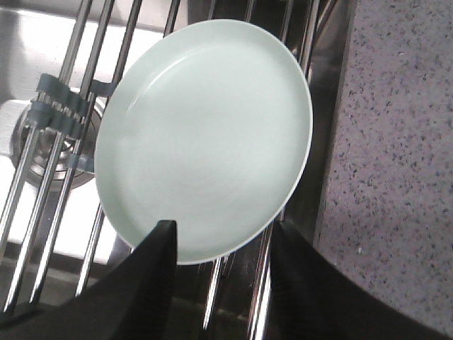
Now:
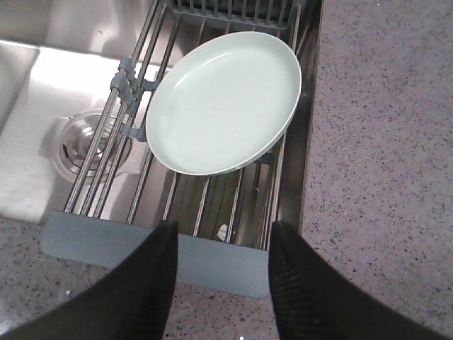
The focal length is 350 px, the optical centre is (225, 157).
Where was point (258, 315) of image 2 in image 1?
out of view
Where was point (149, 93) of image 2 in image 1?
[104, 99]
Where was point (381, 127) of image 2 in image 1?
[438, 203]
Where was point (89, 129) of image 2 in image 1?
hidden
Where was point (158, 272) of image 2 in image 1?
on the gripper
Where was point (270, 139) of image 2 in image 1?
[259, 225]
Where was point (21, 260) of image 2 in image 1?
out of view
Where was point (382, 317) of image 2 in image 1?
on the gripper
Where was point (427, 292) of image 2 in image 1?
out of view
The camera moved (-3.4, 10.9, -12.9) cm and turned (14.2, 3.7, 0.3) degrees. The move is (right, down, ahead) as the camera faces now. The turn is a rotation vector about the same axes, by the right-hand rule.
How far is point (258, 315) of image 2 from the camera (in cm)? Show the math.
Match in image 1: out of view, so can't triangulate
Depth ~ 27.1 cm
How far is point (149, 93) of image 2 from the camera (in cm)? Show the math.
Match in image 1: (104, 99)
Lens distortion: small
Without the rotation = (104, 99) rotated by (-14.2, -3.7, -0.3) degrees = (79, 187)
Disparity in y = 187 - 93 = 94 px
Pixels from centre = 187 - 157 = 30 px
Depth = (focal length * move down - pixels from centre * move ahead) / disparity = (350 * 10.9 - 30 * (-12.9)) / 94 = (3815 - (-387)) / 94 = 4202 / 94 = 44.7 cm
